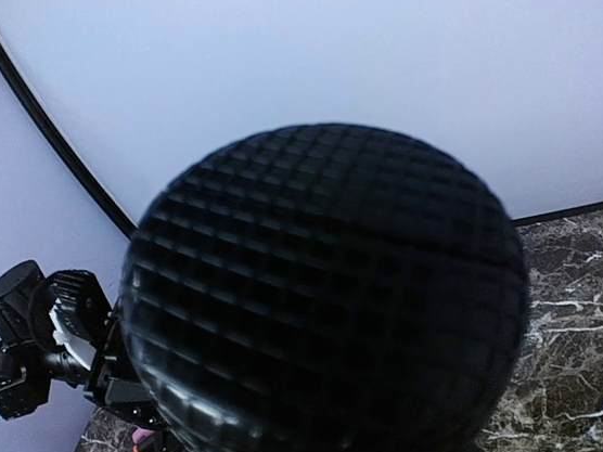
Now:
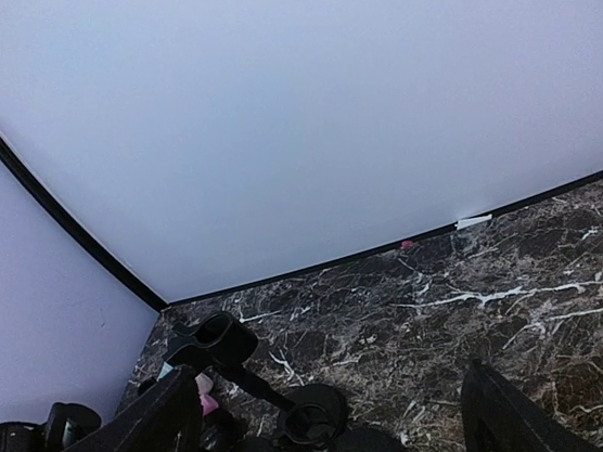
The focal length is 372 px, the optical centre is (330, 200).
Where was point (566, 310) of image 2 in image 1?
[564, 325]
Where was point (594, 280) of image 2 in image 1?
[593, 301]
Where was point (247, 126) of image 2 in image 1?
[287, 111]
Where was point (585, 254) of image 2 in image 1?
[587, 275]
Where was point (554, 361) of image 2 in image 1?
[547, 370]
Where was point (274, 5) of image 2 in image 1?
[332, 1]
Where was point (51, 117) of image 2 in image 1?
[86, 76]
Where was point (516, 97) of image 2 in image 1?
[545, 120]
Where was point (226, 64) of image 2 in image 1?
[275, 49]
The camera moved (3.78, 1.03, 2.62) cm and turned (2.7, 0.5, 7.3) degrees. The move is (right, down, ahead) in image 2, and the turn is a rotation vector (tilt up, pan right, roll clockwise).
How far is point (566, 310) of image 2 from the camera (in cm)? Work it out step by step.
Match in image 1: (564, 325)
Lens distortion: too large to triangulate
Estimated depth ≈ 37.2 cm
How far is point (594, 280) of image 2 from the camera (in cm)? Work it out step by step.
Match in image 1: (593, 301)
Lens distortion: too large to triangulate
Estimated depth ≈ 37.4 cm
